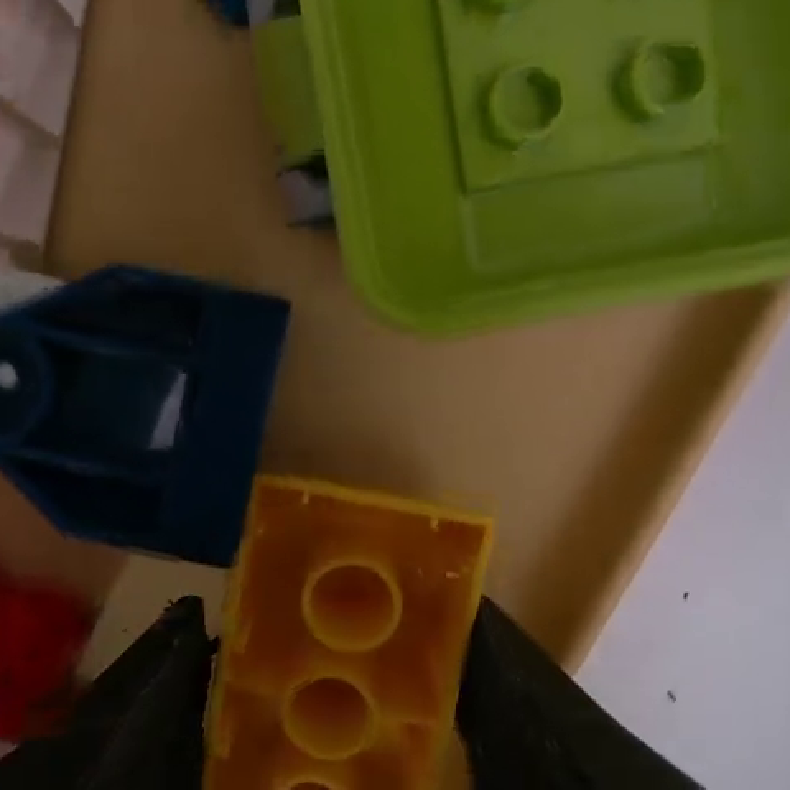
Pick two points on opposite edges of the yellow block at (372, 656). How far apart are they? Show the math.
Physical size ≈ 3.1 cm
Edge pixels: (226, 627), (460, 674)
Apparent size = √((460 − 226)² + (674 − 627)²) = 239 px
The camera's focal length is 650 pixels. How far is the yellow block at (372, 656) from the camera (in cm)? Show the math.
Distance = focal length × physical size ÷ apparent size = 650 × 3.1 ÷ 239 = 8.4 cm
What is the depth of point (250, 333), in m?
0.074
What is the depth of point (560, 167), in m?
0.073
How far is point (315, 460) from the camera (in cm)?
10.4
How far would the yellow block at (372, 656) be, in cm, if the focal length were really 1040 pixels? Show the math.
Distance = focal length × physical size ÷ apparent size = 1040 × 3.1 ÷ 239 = 13.5 cm
